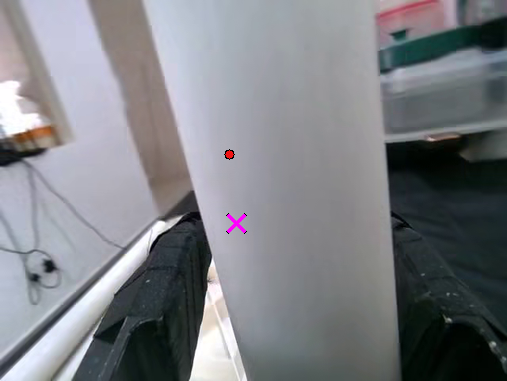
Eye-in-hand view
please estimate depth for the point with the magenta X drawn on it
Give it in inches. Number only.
2.4

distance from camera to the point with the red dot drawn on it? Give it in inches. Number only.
2.3

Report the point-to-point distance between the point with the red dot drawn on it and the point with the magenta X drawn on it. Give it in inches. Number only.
0.5

